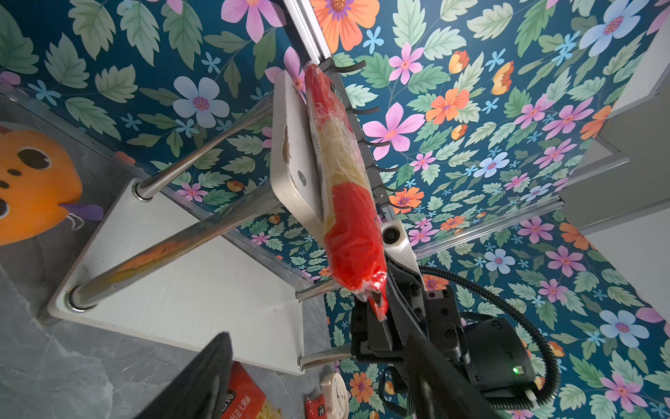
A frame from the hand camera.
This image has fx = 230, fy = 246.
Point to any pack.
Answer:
<344, 181>
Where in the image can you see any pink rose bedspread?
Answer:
No pink rose bedspread in view, so I can't say.
